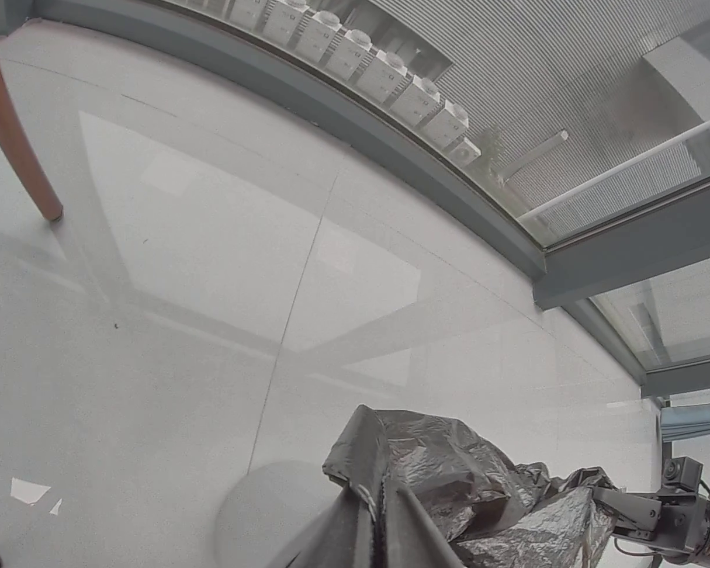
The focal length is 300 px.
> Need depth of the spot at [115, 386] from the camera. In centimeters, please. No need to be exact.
27
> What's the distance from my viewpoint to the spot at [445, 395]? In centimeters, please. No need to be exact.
51
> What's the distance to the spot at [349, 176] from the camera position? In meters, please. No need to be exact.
0.56
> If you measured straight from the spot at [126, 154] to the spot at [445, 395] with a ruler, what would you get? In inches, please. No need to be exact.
26
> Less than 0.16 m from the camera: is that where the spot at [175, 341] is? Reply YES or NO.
NO.
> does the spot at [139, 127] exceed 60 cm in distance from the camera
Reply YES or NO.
NO.
